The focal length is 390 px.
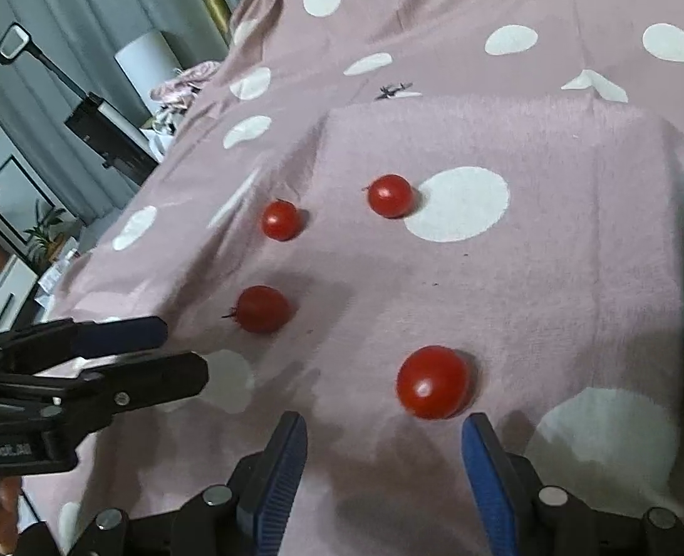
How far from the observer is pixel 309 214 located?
0.286 meters

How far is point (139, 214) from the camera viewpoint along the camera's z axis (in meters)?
0.446

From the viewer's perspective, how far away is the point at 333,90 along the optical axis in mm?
455

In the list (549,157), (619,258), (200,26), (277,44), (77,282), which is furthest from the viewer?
(200,26)

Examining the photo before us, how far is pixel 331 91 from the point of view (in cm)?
45.5

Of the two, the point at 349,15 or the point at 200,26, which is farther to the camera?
the point at 200,26

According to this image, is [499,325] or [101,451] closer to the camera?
[499,325]

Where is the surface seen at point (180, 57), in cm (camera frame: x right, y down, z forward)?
(-56.2, -75.5, 106.9)

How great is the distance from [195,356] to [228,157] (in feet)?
1.122

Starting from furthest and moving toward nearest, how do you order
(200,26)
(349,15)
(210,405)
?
(200,26)
(349,15)
(210,405)

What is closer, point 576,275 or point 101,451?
point 576,275

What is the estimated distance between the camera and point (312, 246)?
26.0cm

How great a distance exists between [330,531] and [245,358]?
120mm

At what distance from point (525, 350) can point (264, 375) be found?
0.135 metres

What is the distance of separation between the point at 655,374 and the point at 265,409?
17.6 cm

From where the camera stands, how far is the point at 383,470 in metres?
0.140

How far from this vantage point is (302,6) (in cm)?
52.4

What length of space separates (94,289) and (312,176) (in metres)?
0.277

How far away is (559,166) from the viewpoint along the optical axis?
0.682 ft

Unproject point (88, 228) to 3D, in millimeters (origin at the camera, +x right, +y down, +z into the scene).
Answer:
(-1591, -355, 2017)

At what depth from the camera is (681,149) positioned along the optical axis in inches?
6.52

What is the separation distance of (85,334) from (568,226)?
0.856ft

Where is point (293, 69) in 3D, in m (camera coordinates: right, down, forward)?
(-0.085, -0.335, 0.551)
